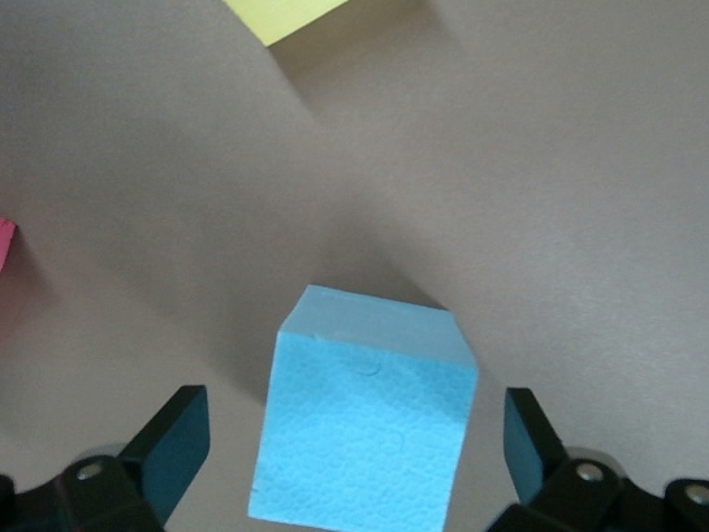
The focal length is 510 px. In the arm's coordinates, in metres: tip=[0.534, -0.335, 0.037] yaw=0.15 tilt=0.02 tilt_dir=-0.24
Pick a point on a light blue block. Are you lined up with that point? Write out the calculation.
Light blue block: at (374, 388)
Where the gripper would land: (356, 415)
Error right in the picture ~ 0.007 m
Error up in the picture ~ 0.017 m
Picture right, in the arm's axes = (cos(yaw), sin(yaw)) = (cos(0.15), sin(0.15)) = (0.989, 0.149)
Picture up, in the arm's axes = (-sin(yaw), cos(yaw)) = (-0.149, 0.989)
Move = error right * picture right + error up * picture up = 0.007 * (0.989, 0.149) + 0.017 * (-0.149, 0.989) = (0.004, 0.018) m
New position = tip + move = (0.534, -0.335) + (0.004, 0.018) = (0.538, -0.317) m
Length of the move = sqrt(0.004**2 + 0.018**2) = 0.018 m
Lined up (within 0.02 m)? 0.018 < 0.02, so yes
